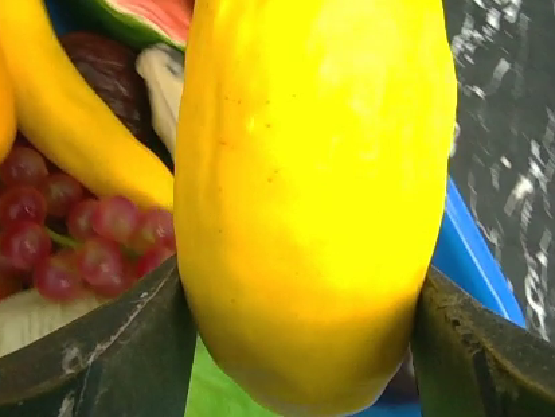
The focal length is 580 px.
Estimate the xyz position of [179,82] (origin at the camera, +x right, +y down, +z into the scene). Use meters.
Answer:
(-0.043, -0.056, 0.262)

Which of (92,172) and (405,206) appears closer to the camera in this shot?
(405,206)

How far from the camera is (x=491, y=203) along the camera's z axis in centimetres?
42.9

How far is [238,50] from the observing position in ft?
0.321

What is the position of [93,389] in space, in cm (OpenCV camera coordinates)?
(-2.4, 2.4, 7.9)

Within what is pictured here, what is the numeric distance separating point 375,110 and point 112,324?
0.057 metres

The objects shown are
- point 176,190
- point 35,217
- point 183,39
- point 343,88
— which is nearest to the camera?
point 343,88

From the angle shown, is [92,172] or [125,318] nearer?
[125,318]

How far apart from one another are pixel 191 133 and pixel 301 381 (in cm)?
5.4

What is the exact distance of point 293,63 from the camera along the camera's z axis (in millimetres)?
95

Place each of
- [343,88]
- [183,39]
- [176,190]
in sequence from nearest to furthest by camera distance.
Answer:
[343,88]
[176,190]
[183,39]

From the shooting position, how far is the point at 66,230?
0.243 m

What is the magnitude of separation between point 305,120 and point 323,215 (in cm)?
1.7

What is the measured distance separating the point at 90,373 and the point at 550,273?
1.447 ft

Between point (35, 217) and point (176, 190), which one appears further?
point (35, 217)

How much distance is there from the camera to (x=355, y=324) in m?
0.111

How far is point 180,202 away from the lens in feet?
0.375

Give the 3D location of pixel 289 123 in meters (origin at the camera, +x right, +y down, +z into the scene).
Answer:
(0.002, -0.014, 0.097)

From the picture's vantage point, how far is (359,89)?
96 mm

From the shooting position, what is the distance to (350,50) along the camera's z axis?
0.095m

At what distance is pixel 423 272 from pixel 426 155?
27mm

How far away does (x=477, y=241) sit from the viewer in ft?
0.879
